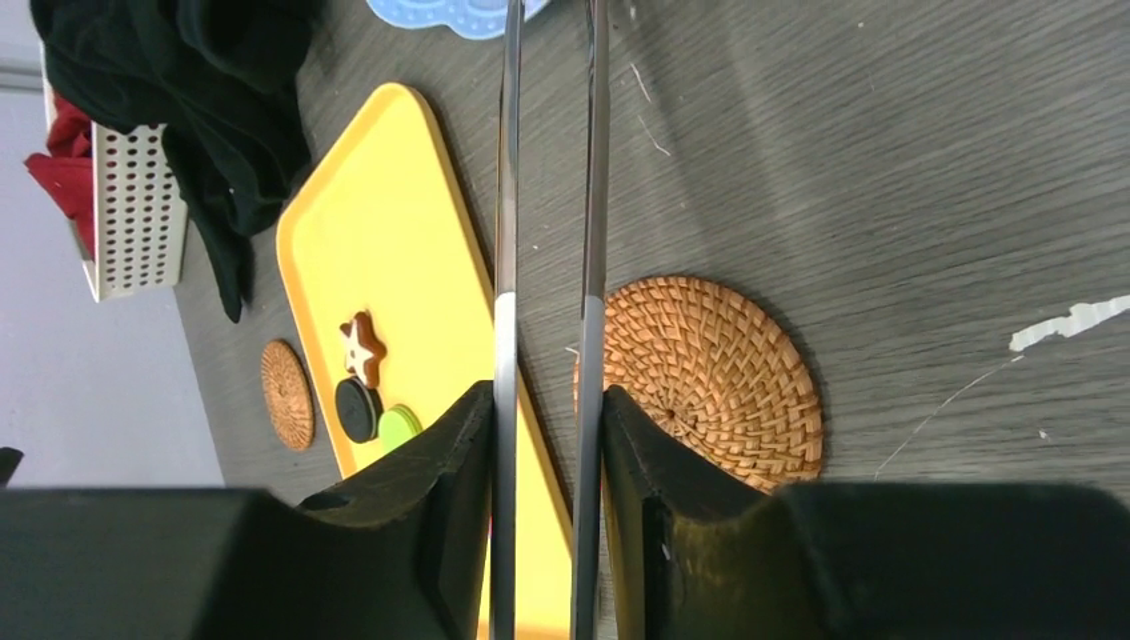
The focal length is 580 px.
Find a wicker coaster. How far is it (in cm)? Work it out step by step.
Position in the image: (280, 366)
Edge pixels: (273, 341), (302, 448)
Size in pixels = √((302 − 273)² + (448 − 341)²) = 111 px
Physical size ≈ 9.5 cm
Distance = focal length × physical size / size in pixels = 580 × 9.5 / 111 = 49.6 cm
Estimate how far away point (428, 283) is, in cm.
32.3
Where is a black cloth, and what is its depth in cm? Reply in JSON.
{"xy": [185, 66], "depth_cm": 37.4}
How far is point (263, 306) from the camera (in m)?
0.51
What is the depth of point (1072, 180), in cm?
13.5
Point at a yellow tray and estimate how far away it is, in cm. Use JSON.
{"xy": [379, 246], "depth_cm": 35.1}
